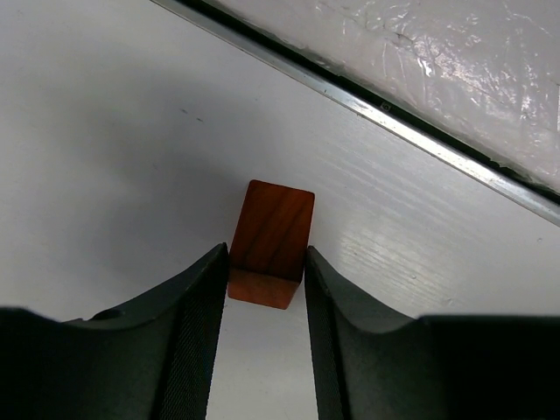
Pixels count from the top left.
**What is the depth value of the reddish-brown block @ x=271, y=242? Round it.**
As far as I can tell, the reddish-brown block @ x=271, y=242 is 14 cm from the camera.

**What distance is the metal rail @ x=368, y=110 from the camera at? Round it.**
The camera is separated from the metal rail @ x=368, y=110 by 14 cm.

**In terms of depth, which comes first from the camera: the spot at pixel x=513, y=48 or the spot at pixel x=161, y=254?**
In the depth comparison of the spot at pixel x=513, y=48 and the spot at pixel x=161, y=254, the closer one is the spot at pixel x=513, y=48.

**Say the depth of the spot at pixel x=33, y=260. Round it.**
The spot at pixel x=33, y=260 sits 16 cm from the camera.

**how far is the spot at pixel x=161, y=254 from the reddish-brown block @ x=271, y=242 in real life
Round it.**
In the real scene, the reddish-brown block @ x=271, y=242 and the spot at pixel x=161, y=254 are separated by 6 cm, point to point.

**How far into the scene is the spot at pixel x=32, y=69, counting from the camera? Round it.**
Relative to the camera, the spot at pixel x=32, y=69 sits at a depth of 14 cm.

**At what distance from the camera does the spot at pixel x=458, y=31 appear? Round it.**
Relative to the camera, the spot at pixel x=458, y=31 sits at a depth of 13 cm.

